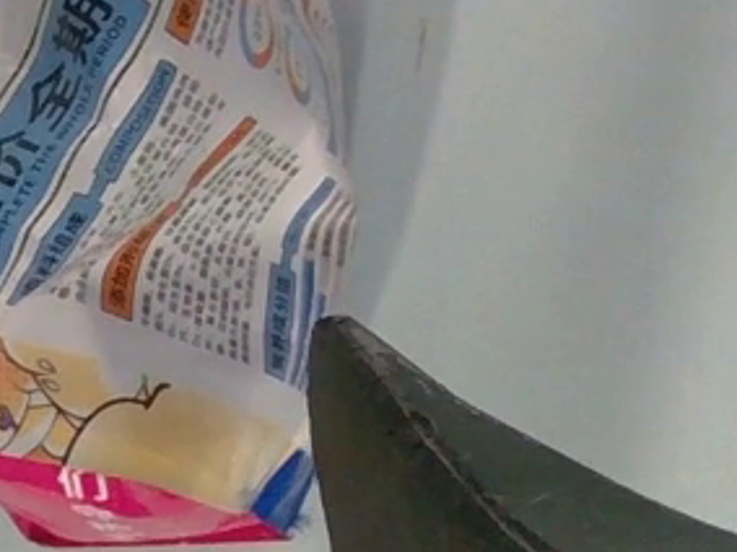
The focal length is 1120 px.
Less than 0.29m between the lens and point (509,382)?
No
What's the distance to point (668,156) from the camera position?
Around 0.494m
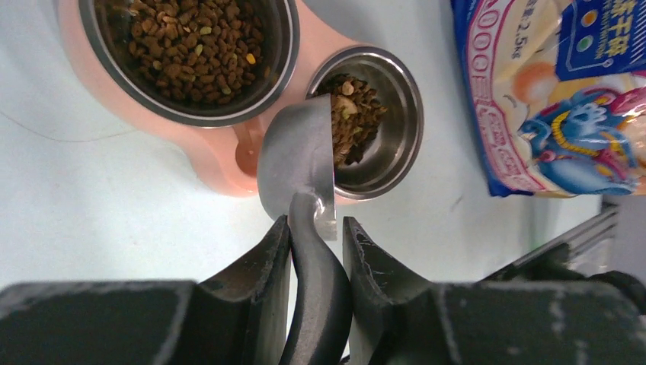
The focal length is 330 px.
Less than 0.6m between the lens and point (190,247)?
Yes
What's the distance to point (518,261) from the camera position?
Around 0.562m
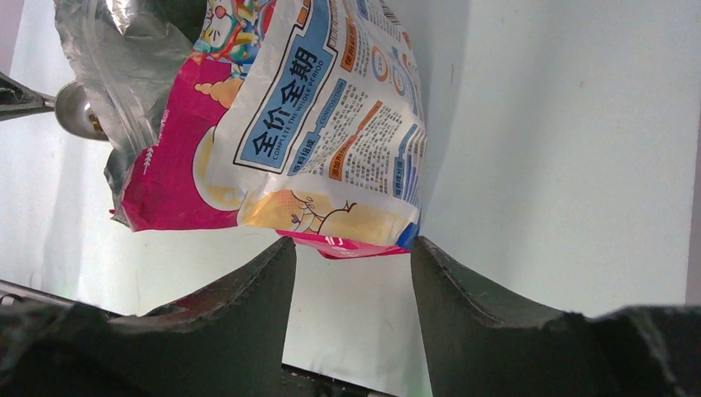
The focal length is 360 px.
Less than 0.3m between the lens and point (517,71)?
No
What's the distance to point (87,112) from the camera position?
Around 0.470m
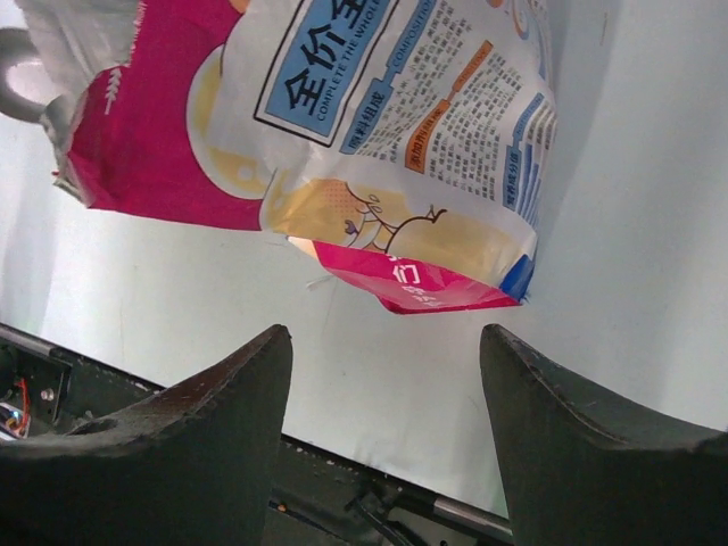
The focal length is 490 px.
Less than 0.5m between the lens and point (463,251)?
Yes
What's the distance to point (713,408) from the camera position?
Around 0.323m
